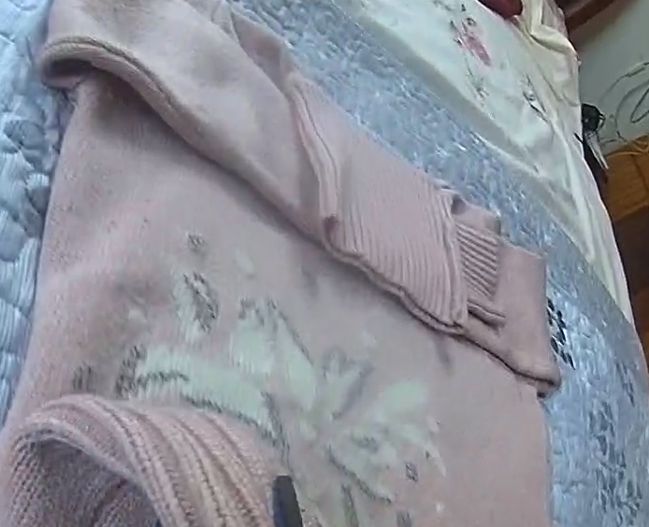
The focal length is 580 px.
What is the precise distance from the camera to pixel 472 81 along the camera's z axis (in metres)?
0.837

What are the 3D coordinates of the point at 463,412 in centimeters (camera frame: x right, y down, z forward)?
(10.3, 10.5, 40.1)

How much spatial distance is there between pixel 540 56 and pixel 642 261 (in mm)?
1139

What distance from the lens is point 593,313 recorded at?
2.517 ft

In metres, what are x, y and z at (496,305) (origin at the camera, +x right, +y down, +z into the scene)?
(0.161, 0.035, 0.520)

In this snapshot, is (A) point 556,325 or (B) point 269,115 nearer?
(B) point 269,115

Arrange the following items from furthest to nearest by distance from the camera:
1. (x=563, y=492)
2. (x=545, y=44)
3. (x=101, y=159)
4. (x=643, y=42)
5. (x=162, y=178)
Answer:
(x=643, y=42) → (x=545, y=44) → (x=563, y=492) → (x=162, y=178) → (x=101, y=159)

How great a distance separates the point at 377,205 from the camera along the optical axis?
16.15 inches

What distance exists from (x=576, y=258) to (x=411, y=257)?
0.518m

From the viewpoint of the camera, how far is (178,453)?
102 millimetres

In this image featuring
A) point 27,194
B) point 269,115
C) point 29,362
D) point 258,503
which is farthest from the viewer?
point 269,115

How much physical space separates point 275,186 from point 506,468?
273 millimetres

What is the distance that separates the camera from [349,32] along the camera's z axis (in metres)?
0.583

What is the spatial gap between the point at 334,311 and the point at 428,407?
96 millimetres

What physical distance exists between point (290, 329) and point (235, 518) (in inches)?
7.69

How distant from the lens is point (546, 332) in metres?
0.542

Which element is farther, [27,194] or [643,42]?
[643,42]

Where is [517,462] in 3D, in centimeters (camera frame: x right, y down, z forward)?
(15.9, 15.2, 42.3)

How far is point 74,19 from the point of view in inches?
9.66

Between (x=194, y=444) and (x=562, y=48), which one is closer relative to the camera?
(x=194, y=444)

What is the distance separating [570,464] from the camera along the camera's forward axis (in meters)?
0.490

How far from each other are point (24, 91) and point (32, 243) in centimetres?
7.9

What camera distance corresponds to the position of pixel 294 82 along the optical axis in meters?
0.412
